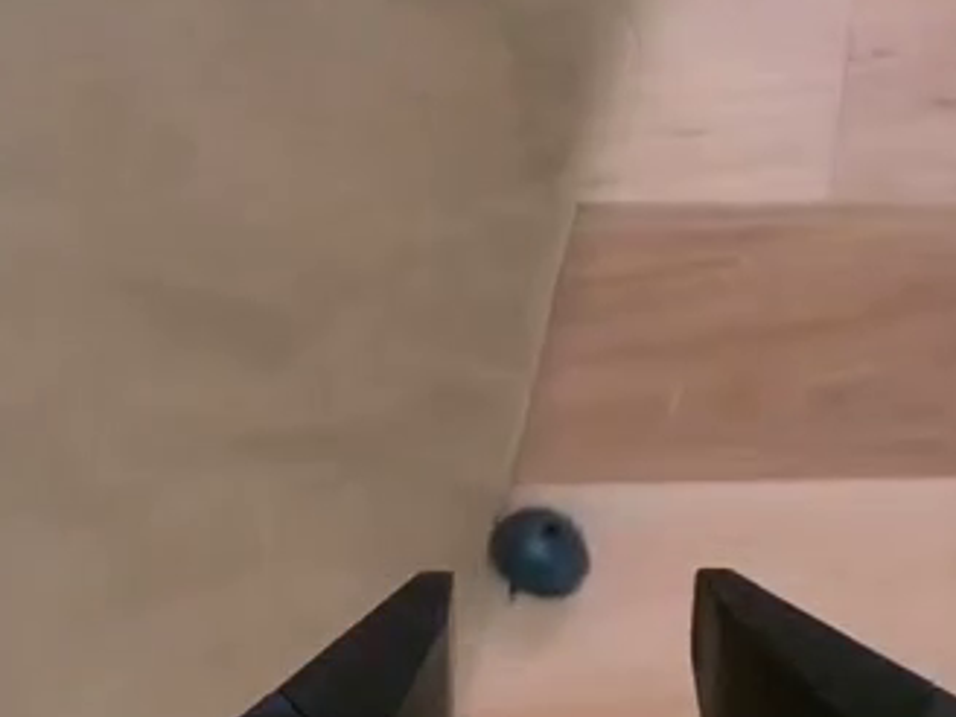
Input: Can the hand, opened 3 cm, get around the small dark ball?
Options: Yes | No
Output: Yes
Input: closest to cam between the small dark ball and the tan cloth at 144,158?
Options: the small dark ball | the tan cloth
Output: the tan cloth
